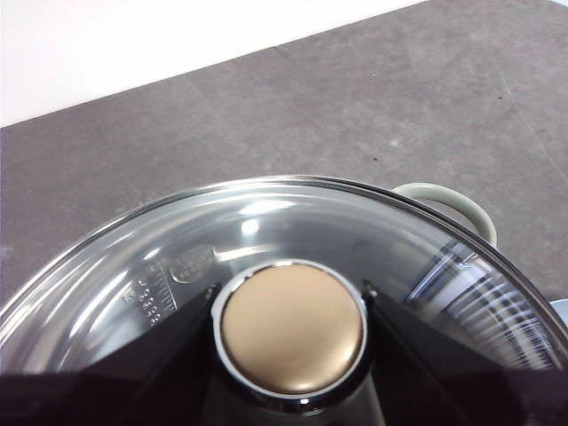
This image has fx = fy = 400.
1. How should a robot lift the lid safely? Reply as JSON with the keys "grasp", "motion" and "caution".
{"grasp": "hold the knob firmly around its sides", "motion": "lift slowly and keep the lid level", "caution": "the lid may be glass and could be hot, so avoid knocking it"}
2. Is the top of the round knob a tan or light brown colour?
Yes, it is tan.
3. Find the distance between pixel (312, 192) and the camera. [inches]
7.2 inches
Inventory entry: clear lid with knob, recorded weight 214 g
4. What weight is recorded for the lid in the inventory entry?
214 g
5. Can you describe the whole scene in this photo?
A round, see-through lid with a metal rim fills the lower part of the view, with a round knob in front. A pale loop-shaped handle sticks out past the lid's edge on the right. Behind it is a dark grey surface, with a white area at the top left.
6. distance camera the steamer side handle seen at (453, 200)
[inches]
9.9 inches
